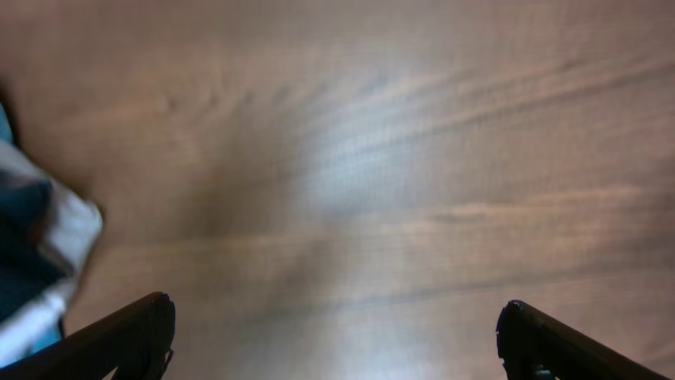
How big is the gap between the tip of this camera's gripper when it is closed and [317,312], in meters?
0.224

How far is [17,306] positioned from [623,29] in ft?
1.700

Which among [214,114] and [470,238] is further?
[470,238]

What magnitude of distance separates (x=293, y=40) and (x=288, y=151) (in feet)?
0.311

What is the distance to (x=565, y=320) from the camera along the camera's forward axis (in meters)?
0.328

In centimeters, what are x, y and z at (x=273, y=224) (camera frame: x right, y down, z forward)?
(-5.7, 2.9, 29.8)

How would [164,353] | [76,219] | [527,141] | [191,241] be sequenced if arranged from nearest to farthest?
1. [164,353]
2. [76,219]
3. [191,241]
4. [527,141]

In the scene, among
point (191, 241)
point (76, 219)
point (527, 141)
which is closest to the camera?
point (76, 219)

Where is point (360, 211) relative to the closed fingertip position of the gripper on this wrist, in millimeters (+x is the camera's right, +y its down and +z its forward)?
(20, -16, 209)

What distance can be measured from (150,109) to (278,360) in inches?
9.61

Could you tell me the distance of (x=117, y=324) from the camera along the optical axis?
0.072 meters

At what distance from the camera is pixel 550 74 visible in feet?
1.032

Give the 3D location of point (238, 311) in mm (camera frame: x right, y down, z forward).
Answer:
(-88, 106, 299)

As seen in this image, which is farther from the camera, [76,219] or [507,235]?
[507,235]

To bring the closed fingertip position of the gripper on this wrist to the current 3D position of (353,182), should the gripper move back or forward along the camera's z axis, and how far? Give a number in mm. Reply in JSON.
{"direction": "forward", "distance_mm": 208}

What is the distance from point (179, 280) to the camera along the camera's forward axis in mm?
293

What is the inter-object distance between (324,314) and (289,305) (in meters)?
0.032

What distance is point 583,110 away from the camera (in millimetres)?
319

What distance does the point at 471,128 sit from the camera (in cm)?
31.0

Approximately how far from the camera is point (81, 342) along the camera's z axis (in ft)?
0.209

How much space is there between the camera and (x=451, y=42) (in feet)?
1.000

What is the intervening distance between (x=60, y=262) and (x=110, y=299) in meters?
0.057

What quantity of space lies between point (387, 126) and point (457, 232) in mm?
116

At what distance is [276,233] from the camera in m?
0.299

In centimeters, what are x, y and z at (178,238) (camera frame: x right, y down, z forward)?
(-13.7, 4.0, 29.1)

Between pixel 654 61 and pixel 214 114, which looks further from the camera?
pixel 654 61

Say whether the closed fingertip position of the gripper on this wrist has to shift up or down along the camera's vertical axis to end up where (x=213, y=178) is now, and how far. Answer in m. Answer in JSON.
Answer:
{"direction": "up", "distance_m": 0.044}
